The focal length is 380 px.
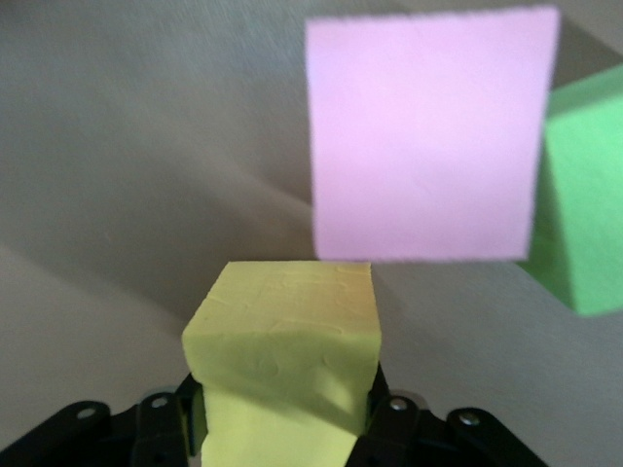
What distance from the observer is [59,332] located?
199 mm

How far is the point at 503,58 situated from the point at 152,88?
133mm

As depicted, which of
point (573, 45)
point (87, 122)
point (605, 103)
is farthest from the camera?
point (87, 122)

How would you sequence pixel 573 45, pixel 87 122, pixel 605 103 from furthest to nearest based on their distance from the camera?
pixel 87 122
pixel 573 45
pixel 605 103

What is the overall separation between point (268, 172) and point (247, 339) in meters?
0.08

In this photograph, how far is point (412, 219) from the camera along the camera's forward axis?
106mm

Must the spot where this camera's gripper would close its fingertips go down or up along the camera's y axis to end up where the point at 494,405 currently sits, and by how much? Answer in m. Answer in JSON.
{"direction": "down", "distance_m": 0.024}

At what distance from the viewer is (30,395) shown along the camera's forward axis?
0.700 ft

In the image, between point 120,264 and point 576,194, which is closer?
point 576,194

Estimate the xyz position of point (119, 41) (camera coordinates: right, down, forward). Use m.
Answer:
(-0.080, -0.080, 0.153)

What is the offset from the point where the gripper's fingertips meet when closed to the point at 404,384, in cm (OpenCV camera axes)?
(5.6, 1.3, 2.9)

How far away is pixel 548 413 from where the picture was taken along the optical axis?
0.19 metres

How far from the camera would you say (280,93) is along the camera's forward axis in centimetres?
15.4

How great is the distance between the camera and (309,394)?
12.1 cm

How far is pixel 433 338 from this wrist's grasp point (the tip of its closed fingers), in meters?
0.07

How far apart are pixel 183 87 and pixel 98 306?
11.9 cm

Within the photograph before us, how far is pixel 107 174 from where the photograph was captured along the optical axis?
0.17 m

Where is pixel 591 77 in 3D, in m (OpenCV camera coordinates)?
(0.106, -0.061, 0.143)

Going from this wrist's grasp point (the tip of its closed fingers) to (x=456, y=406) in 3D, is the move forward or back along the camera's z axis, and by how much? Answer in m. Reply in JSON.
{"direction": "forward", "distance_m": 0.030}

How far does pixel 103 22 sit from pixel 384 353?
0.628 feet

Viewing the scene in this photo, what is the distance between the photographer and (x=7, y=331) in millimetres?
201

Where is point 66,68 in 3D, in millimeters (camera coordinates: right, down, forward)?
(-104, -71, 158)

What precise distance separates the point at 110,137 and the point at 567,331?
22.8 cm

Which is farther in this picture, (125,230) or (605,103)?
(125,230)

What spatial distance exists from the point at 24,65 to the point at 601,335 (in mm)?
285

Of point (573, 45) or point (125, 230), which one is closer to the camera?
point (573, 45)

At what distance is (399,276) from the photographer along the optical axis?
0.574ft
